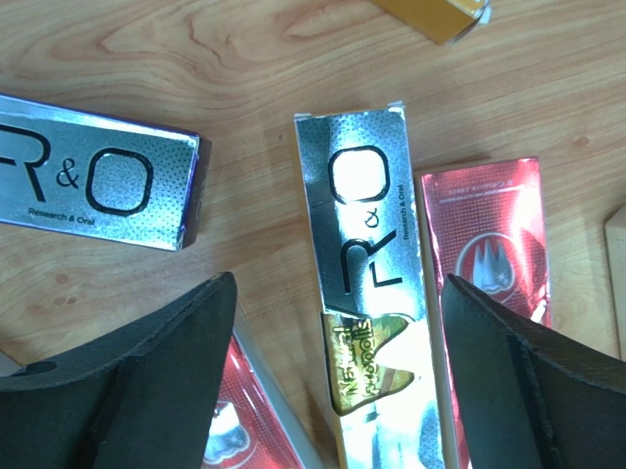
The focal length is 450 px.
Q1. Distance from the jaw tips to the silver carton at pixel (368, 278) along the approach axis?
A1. Projected onto the approach axis, the distance from the fingertips to the silver carton at pixel (368, 278) comes to 2.8 centimeters.

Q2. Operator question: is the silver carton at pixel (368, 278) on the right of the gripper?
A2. yep

